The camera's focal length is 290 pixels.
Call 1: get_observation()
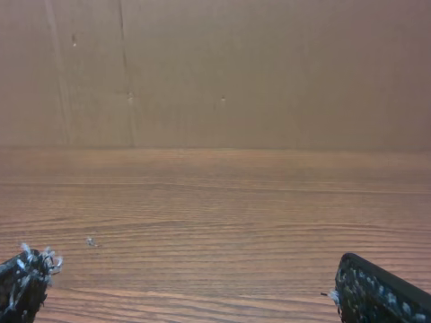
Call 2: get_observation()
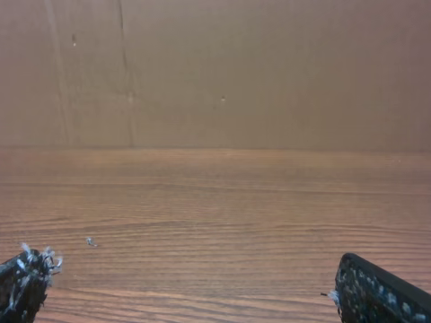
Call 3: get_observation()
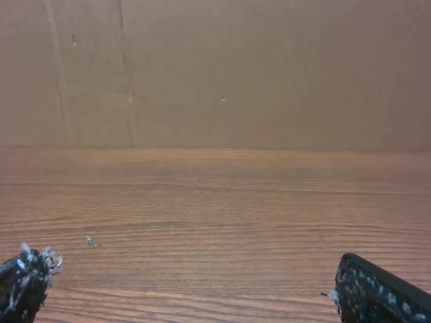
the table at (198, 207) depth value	44.0 cm
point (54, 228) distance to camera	38.3 cm
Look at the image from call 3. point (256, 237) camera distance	37.9 cm
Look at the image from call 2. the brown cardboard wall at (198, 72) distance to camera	57.2 cm
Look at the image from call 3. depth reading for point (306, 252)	35.8 cm
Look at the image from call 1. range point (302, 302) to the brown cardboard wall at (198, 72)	43.6 cm
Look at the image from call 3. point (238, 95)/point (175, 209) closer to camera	Point (175, 209)
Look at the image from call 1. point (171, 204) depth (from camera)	44.1 cm
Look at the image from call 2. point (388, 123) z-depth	61.6 cm
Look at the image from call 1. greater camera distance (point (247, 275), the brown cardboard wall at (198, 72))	The brown cardboard wall at (198, 72)
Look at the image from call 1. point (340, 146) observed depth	63.9 cm
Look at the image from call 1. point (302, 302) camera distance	29.4 cm
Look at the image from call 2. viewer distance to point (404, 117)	61.1 cm
